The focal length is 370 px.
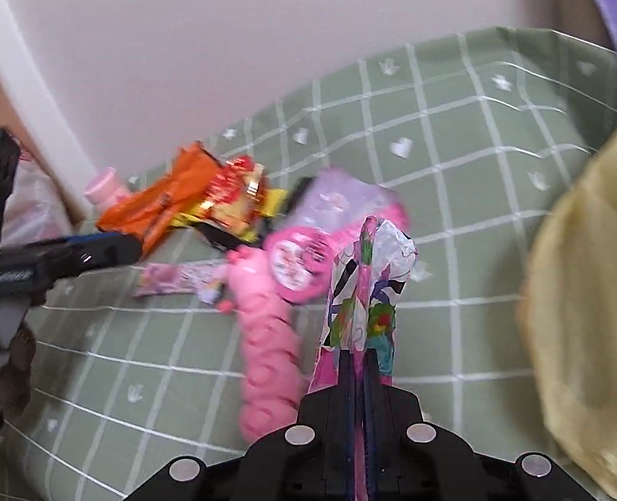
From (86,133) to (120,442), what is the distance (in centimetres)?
43.3

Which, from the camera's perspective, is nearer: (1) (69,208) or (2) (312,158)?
(2) (312,158)

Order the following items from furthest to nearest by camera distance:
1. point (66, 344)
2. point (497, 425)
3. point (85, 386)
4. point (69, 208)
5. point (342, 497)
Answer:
point (69, 208) → point (66, 344) → point (85, 386) → point (497, 425) → point (342, 497)

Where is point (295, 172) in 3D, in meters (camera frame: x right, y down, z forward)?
(-0.013, -0.072, 0.337)

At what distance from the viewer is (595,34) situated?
0.186 m

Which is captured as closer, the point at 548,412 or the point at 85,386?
the point at 548,412

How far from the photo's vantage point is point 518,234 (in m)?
0.200

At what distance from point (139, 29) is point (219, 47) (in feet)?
0.346

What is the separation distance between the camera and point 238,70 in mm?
356

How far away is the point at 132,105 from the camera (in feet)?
1.345

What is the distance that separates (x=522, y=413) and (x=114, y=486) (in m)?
0.255

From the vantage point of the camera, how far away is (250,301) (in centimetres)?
22.5

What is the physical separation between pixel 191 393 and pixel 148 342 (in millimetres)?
71

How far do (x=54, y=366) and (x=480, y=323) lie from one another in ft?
1.227

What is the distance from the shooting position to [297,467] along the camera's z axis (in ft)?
0.228

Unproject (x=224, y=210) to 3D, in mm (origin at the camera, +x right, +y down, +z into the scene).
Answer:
(-71, -34, 305)

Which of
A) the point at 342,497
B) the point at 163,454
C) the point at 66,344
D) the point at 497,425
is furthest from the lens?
the point at 66,344

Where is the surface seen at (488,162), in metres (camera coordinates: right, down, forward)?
(0.119, -0.061, 0.223)

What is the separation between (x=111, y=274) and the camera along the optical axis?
0.357m

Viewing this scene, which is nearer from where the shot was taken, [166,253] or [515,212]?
[515,212]

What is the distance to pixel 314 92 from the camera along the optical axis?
0.334m

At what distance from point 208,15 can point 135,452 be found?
389 mm

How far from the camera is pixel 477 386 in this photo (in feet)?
0.546
